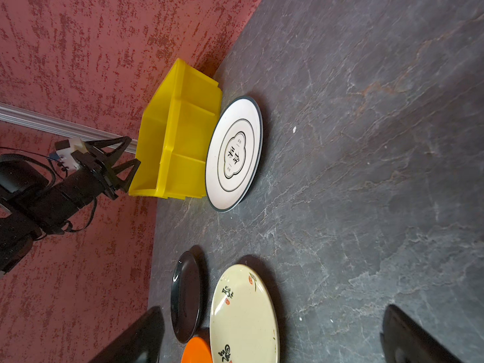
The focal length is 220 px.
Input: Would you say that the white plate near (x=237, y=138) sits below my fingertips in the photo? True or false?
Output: False.
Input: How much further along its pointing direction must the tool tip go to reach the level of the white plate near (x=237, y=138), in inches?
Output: That'd be 12.6 inches.
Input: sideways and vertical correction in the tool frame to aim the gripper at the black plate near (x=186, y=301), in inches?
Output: It's 6.3 inches to the left and 11.4 inches down in the gripper's frame.
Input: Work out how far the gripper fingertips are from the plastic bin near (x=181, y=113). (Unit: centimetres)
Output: It measures 40.2 centimetres.
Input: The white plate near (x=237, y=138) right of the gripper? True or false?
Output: false
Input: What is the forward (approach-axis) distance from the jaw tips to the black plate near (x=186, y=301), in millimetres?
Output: Around 244 millimetres forward.
